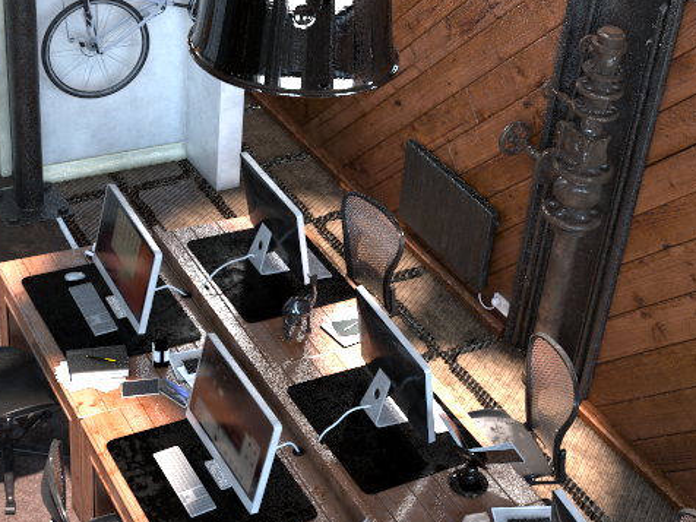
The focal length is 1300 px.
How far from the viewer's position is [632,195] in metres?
6.92

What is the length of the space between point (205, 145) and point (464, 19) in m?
2.39

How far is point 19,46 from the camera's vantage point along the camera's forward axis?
27.4 ft

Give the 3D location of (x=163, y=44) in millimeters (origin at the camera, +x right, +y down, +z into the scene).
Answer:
(-1287, -1521, 9297)

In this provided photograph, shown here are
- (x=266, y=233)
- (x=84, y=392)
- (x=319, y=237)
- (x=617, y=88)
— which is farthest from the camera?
(x=319, y=237)

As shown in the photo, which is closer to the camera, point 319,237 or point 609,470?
point 609,470

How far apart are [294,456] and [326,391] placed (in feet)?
1.67

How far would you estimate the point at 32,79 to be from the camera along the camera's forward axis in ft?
28.0

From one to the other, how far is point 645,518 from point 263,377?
2.30m

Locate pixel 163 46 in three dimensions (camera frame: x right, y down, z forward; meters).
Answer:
(-1.29, -1.51, 9.31)

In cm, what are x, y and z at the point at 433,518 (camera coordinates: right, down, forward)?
(39, 117, 592)

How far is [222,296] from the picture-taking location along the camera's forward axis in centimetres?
720

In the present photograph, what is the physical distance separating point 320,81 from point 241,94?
262 inches

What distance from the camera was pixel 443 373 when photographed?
800cm

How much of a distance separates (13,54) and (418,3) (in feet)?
8.43

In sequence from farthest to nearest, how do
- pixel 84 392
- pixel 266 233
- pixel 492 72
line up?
1. pixel 492 72
2. pixel 266 233
3. pixel 84 392

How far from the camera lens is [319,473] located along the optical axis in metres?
6.11

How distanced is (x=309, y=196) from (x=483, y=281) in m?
1.78

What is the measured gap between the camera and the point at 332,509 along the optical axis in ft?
19.4

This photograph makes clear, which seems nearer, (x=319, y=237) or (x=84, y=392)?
(x=84, y=392)

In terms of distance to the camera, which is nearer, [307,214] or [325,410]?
[325,410]

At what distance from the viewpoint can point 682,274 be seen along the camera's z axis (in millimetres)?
6755

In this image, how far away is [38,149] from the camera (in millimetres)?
8835
